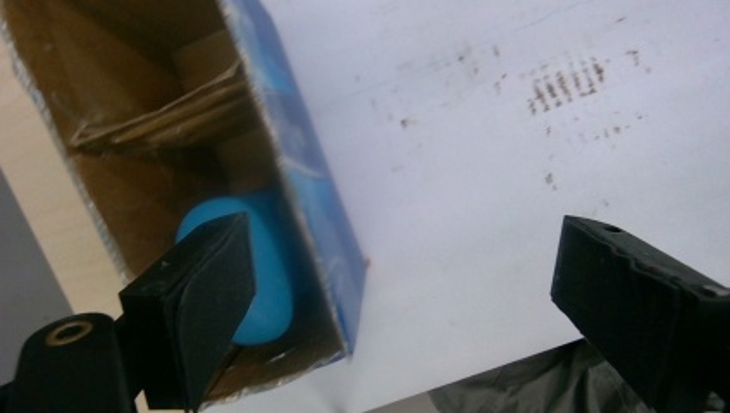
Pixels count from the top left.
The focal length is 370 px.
the point at (x=205, y=124) depth estimate: 248 millimeters
the point at (x=648, y=200) camera range: 343 millimeters
nearest to cam (the point at (x=278, y=214)|the point at (x=720, y=184)): the point at (x=278, y=214)
the point at (x=572, y=174) depth estimate: 342 millimeters
